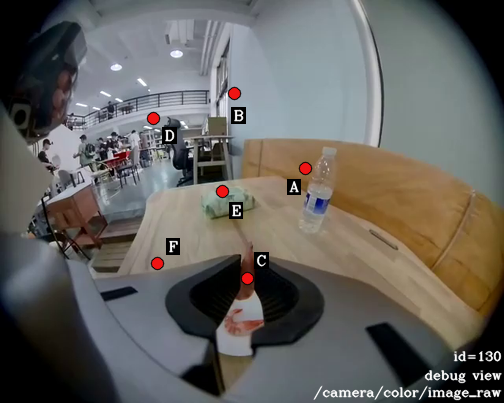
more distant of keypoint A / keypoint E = keypoint A
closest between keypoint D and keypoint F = keypoint F
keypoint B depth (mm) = 1618
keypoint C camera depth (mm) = 97
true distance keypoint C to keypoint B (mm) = 2413
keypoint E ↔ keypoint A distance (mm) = 488
